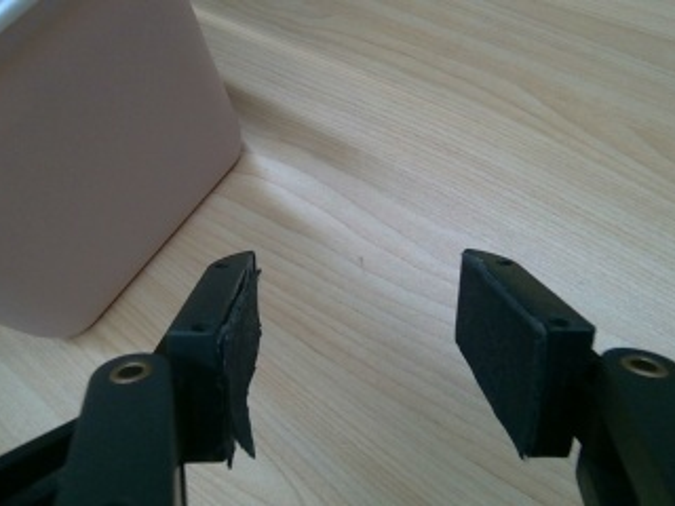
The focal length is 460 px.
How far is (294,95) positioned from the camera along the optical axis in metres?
0.264

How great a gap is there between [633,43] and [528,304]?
0.815 ft

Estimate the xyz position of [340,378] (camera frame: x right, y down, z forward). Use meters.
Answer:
(0.001, 0.053, 0.195)

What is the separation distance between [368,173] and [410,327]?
83mm

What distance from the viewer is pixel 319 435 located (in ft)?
0.611

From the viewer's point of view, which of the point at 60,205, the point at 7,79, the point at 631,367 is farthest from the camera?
the point at 60,205

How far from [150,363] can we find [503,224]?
184 mm

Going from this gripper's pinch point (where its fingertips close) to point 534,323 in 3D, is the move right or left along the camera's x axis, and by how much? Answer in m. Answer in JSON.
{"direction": "right", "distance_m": 0.026}

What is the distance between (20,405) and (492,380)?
21.6cm

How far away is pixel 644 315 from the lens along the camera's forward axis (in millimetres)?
192

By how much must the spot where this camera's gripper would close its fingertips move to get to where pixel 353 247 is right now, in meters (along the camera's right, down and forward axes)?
(0.002, -0.009, 0.107)

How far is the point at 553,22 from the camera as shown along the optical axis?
26.5 cm

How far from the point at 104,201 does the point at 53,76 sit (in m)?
0.055

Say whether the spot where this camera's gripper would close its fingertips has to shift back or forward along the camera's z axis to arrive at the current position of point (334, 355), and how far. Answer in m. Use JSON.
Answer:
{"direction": "forward", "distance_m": 0.087}

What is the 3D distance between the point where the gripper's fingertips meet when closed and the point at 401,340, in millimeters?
95

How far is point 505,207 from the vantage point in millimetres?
220

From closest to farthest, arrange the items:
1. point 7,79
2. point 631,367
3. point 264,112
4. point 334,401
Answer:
point 631,367
point 7,79
point 334,401
point 264,112

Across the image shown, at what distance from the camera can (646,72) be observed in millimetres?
243

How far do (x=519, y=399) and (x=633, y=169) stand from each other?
191 mm

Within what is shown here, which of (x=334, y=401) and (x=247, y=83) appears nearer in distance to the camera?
(x=334, y=401)

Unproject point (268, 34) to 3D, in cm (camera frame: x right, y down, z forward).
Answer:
(-4.4, -13.9, 29.0)

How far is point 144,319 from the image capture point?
0.709 feet

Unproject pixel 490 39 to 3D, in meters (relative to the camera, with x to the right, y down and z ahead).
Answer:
(0.088, -0.123, 0.265)

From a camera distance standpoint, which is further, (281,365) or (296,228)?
(296,228)

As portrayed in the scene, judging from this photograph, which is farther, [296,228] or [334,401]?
[296,228]

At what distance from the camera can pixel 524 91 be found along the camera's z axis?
24.7 centimetres

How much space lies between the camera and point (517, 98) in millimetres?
246
